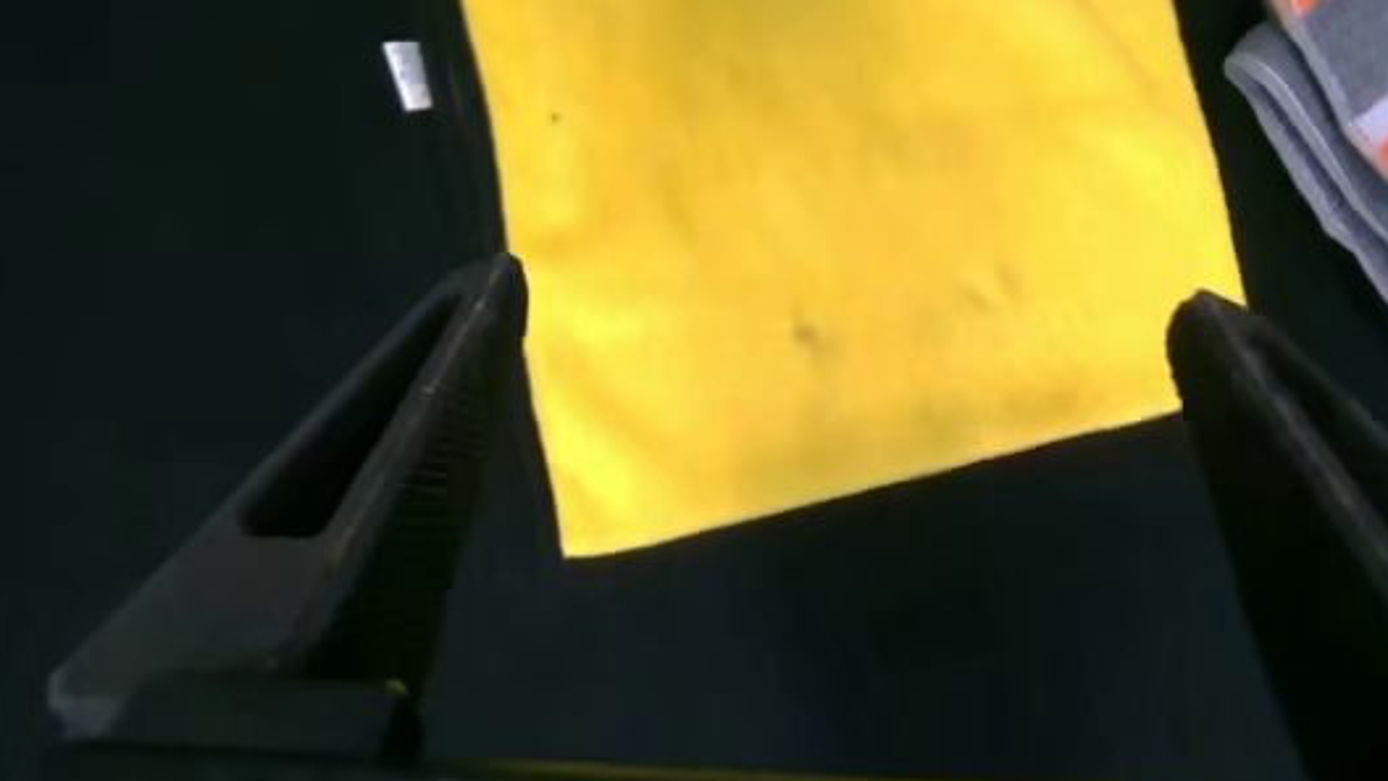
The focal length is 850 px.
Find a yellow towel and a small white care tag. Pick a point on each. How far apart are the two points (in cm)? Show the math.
Yellow towel: pixel (868, 219), depth ≈ 32.5 cm
Small white care tag: pixel (406, 64), depth ≈ 31.0 cm
Difference in the image plane ≈ 18.0 cm
Depth difference = 32.5 − 31.0 = 1.5 cm
Straight-line distance = √(difference in the image plane² + depth difference²) = √(18.0² + 1.5²) = 18.1 cm
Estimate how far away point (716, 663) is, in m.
0.319
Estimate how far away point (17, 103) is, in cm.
29.5
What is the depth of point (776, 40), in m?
0.320
